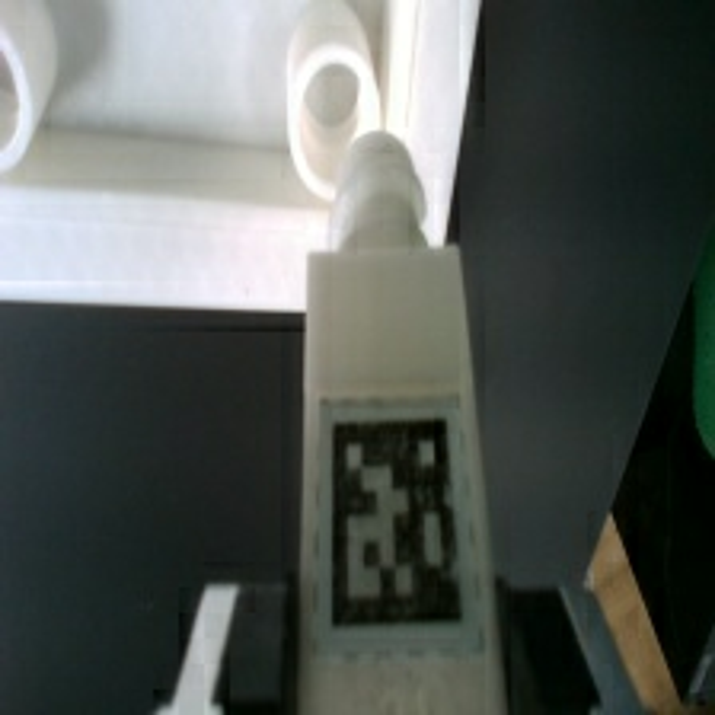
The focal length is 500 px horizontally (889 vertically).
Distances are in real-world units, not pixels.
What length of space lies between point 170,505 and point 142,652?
0.251ft

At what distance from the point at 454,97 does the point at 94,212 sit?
0.13 metres

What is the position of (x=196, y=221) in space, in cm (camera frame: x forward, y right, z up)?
(18.3, -6.0, 2.6)

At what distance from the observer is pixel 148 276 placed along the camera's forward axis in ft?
0.61

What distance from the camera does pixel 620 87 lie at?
21.8 cm

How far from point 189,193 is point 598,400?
8.84 inches

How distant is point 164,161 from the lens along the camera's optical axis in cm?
19.0

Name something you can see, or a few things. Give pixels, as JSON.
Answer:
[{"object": "held leg", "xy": [391, 416]}]

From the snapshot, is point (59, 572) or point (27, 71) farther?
point (59, 572)

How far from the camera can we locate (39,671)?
30.4 centimetres

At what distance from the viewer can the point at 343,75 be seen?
193mm

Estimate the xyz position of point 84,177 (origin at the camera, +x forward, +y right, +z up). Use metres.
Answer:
(0.179, -0.098, 0.035)

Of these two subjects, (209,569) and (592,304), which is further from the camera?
(209,569)

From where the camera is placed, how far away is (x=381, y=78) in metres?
0.19

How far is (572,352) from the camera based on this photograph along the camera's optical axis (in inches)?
10.56

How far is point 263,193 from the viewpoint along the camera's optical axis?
189 millimetres

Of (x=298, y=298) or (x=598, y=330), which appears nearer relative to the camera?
(x=298, y=298)

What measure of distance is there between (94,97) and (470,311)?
0.560 ft
